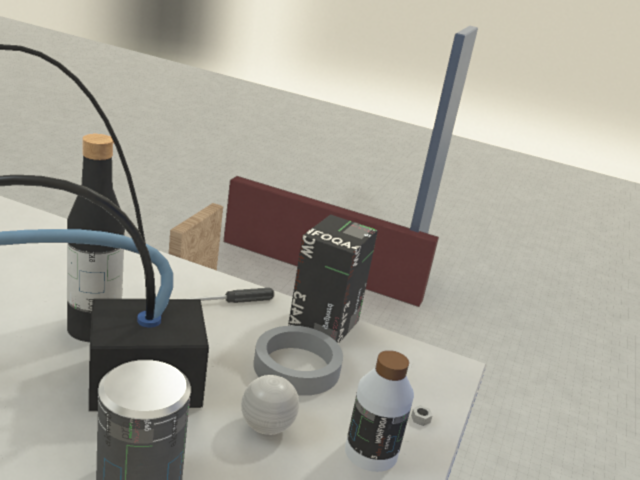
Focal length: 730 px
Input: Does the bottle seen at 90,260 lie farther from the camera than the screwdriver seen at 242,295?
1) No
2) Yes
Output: 1
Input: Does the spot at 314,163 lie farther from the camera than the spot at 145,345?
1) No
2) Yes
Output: 2
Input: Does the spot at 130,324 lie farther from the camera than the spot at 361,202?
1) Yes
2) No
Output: 2
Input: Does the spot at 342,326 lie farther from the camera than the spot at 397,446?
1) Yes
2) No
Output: 1
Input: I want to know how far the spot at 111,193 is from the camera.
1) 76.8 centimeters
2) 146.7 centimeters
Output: 1
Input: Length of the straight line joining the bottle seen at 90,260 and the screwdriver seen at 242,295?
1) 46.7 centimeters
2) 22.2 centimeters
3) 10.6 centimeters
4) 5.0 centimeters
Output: 2
